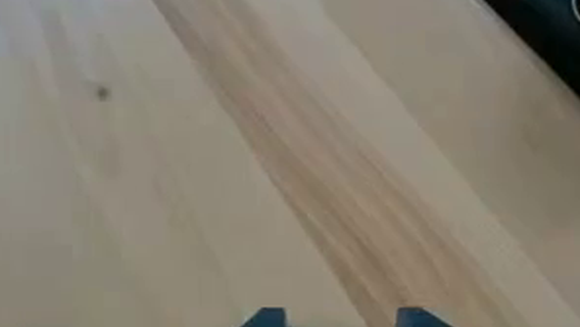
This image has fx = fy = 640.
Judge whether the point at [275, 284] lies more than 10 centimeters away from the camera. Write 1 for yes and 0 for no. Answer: 1
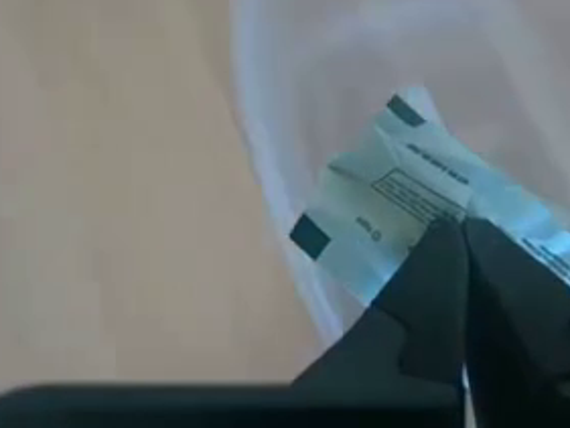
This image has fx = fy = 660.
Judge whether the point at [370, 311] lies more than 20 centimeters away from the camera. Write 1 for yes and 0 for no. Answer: 0
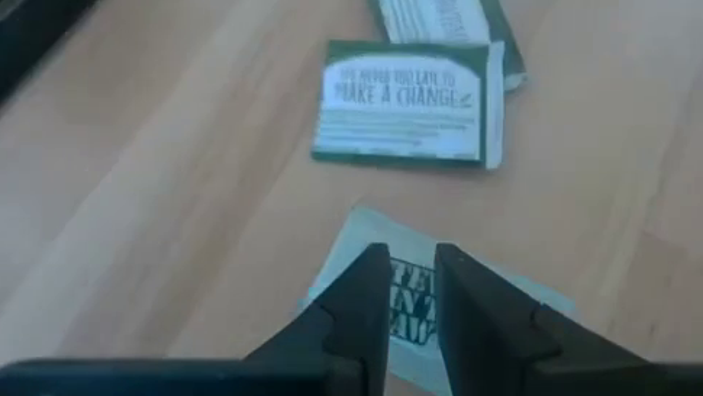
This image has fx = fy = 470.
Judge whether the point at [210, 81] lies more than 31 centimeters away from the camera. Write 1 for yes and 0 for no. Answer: 0
